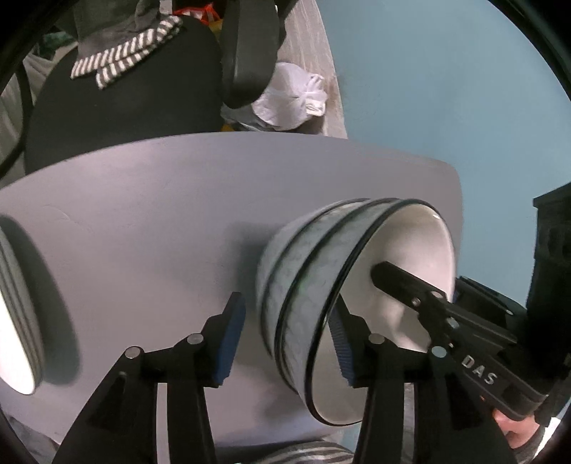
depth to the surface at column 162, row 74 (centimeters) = 25.1
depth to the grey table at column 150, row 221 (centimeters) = 11.9
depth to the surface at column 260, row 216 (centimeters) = 14.4
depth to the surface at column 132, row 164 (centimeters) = 10.8
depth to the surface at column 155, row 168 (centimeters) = 11.5
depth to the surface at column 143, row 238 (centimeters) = 11.9
